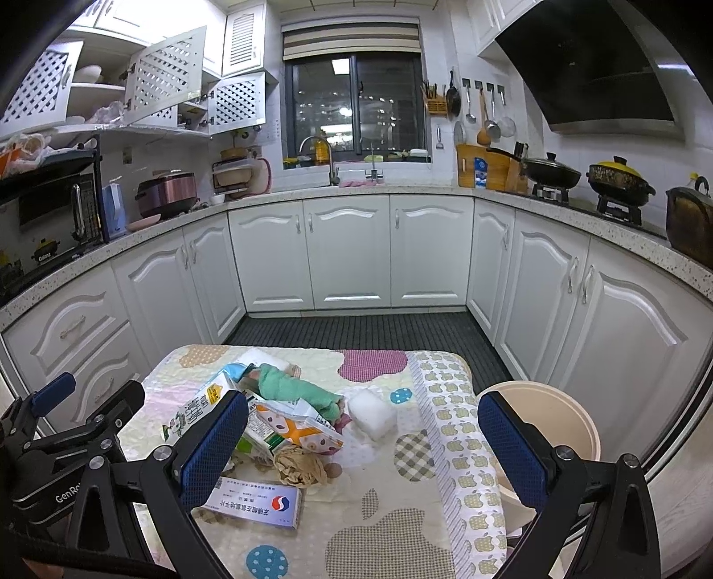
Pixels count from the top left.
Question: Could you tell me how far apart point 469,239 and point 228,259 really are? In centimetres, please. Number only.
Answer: 136.8

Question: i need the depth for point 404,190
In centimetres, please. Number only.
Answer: 129.9

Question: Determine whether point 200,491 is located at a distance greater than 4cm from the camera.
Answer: Yes.

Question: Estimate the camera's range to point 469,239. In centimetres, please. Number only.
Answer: 141.3

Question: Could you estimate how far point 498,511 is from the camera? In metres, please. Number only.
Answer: 0.204

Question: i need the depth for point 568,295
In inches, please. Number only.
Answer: 24.8

